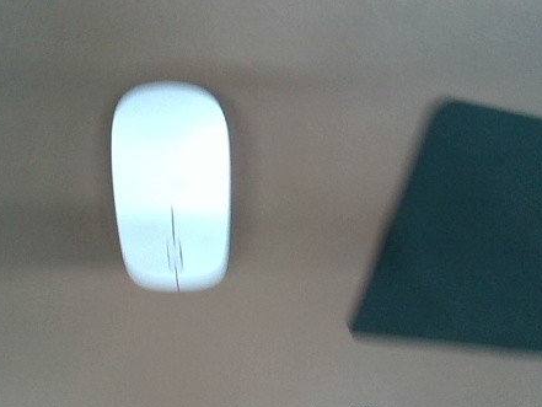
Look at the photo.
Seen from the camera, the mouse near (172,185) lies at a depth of 25 centimeters.
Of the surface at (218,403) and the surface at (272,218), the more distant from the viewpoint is the surface at (218,403).
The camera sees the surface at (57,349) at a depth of 29 centimeters.
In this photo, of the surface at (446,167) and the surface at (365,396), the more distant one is the surface at (365,396).
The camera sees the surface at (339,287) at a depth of 30 centimeters.
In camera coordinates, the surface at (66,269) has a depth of 27 centimeters.
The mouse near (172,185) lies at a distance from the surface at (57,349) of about 14 centimeters.
